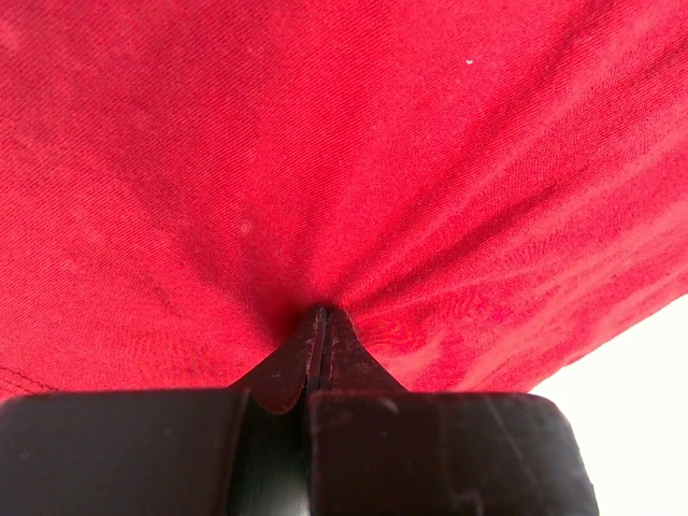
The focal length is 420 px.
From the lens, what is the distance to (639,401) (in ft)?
0.89

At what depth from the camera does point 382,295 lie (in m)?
0.14

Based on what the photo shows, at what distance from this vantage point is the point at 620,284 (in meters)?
0.17

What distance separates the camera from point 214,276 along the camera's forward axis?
121 mm

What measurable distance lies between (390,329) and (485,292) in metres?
0.04

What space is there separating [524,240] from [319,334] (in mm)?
72

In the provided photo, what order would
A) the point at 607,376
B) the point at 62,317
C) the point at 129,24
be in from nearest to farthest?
the point at 129,24 → the point at 62,317 → the point at 607,376

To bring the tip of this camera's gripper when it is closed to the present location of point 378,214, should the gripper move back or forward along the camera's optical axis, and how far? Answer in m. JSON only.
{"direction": "back", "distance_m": 0.029}

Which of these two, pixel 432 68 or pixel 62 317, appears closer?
pixel 432 68

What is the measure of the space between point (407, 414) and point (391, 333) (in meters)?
0.12

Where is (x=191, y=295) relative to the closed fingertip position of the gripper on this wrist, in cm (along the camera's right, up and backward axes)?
(-4.0, 0.7, 2.7)

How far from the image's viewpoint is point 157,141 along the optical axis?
0.309ft

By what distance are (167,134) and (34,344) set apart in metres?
0.08

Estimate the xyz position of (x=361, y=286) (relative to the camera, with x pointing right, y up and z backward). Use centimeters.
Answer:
(0.5, -0.7, -13.5)

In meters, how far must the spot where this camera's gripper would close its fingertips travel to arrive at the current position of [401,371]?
0.04

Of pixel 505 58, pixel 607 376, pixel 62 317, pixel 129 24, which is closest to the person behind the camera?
pixel 129 24

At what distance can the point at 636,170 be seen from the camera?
0.418 ft

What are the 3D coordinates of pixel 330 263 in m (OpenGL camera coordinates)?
(-0.005, 0.000, -0.127)

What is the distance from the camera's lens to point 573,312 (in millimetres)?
176

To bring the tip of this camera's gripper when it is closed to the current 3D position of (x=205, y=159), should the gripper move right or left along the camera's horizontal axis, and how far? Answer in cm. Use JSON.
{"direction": "left", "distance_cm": 2.7}

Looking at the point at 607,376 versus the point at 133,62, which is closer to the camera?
the point at 133,62

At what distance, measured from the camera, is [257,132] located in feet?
0.32

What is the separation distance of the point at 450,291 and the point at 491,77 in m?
0.07

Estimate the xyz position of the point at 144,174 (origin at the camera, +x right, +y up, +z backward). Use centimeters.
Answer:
(-4.8, 2.1, -9.8)

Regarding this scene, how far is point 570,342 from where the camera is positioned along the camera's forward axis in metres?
0.19

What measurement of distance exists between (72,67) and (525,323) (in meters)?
0.16

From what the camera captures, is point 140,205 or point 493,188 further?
point 493,188
